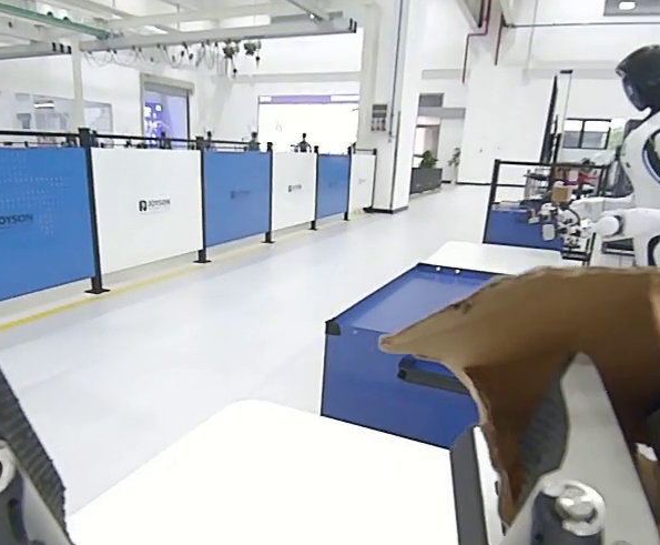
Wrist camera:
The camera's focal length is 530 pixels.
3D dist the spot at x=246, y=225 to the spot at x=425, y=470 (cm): 467
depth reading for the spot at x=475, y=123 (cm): 755
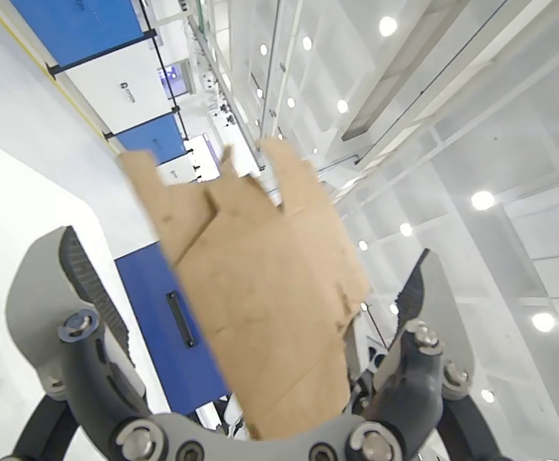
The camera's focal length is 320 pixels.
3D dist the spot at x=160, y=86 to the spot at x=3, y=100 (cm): 228
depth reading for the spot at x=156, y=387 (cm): 59
